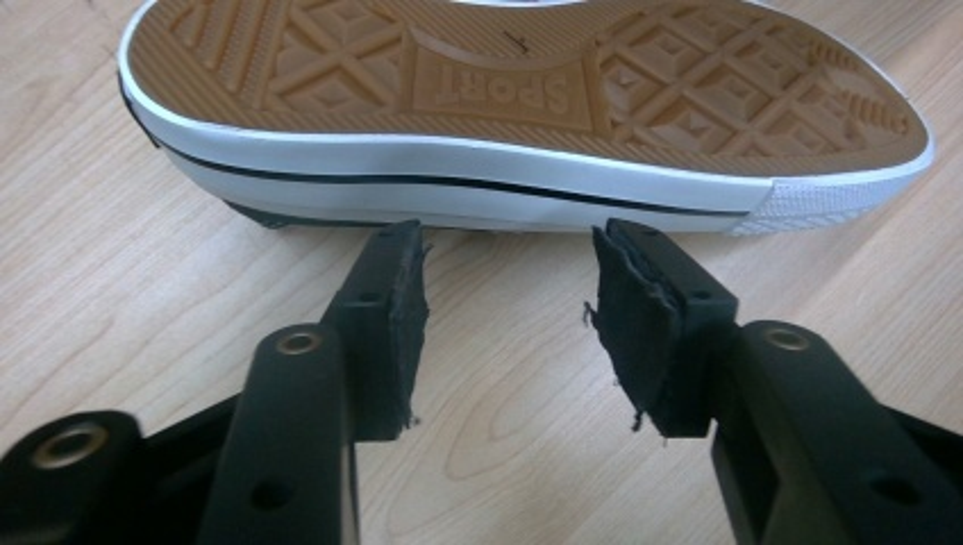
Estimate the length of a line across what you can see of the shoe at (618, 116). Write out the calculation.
Actual size ≈ 23.6 cm
Endpoints: (137, 116), (918, 116)
Size in pixels = 918 − 137 = 781 px
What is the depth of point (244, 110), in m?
0.12
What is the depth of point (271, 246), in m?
0.19
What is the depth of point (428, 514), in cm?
18.4
